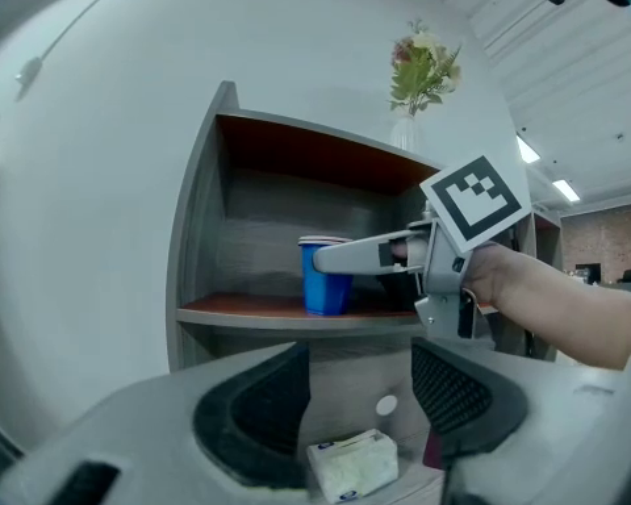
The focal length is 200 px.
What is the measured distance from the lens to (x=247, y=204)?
0.317 m

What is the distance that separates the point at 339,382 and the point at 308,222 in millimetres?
290

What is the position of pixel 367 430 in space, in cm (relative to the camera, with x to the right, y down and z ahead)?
(9.1, 37.6, 32.5)

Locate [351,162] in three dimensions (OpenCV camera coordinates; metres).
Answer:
(0.049, -0.130, 0.267)

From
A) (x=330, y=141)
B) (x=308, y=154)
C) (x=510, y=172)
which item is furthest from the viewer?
(x=510, y=172)

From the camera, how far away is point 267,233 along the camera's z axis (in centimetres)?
32.0

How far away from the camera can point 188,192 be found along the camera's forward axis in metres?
0.183

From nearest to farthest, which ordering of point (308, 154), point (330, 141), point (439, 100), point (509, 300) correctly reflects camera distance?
point (509, 300), point (330, 141), point (308, 154), point (439, 100)

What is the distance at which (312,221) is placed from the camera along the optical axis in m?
0.333

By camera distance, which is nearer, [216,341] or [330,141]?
[330,141]

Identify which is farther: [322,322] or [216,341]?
[216,341]

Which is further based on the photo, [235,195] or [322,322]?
[235,195]

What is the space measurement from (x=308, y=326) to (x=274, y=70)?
0.508 metres

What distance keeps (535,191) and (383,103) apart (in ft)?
14.864

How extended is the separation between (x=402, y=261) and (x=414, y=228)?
0.098 feet

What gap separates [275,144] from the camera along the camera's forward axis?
244 mm

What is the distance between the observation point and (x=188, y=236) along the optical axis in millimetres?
192

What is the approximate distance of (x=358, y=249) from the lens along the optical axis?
16.7cm

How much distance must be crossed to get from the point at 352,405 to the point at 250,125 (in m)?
0.480

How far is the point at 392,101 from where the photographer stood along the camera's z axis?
12.73 inches

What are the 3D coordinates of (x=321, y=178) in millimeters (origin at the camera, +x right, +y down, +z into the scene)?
(8, -127, 328)

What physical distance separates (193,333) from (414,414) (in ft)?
1.558

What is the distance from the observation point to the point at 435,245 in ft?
0.411
